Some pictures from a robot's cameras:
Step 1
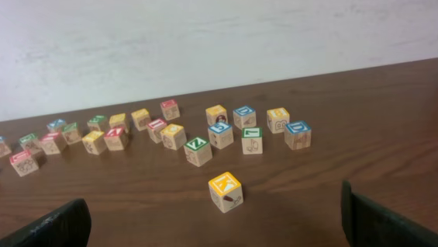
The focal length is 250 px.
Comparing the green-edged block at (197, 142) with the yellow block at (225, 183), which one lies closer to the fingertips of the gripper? yellow block
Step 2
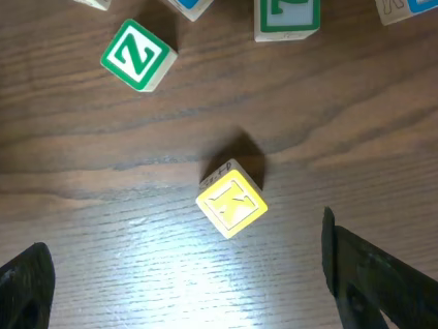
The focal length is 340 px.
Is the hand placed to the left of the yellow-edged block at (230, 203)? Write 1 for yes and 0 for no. 1
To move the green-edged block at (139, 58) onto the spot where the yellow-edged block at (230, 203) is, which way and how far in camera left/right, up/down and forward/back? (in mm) right by 51, down by 80, forward by 5
